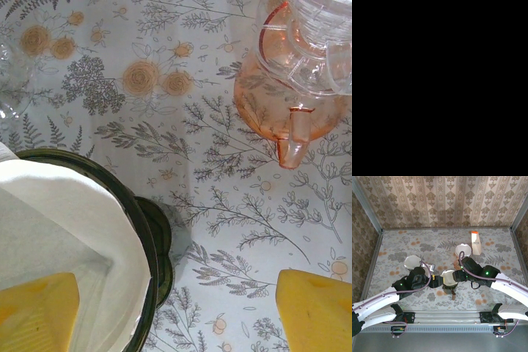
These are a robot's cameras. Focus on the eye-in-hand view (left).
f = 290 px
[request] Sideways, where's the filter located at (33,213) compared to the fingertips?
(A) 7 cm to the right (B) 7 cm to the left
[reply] B
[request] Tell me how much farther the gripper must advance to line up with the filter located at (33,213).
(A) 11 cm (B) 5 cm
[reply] B
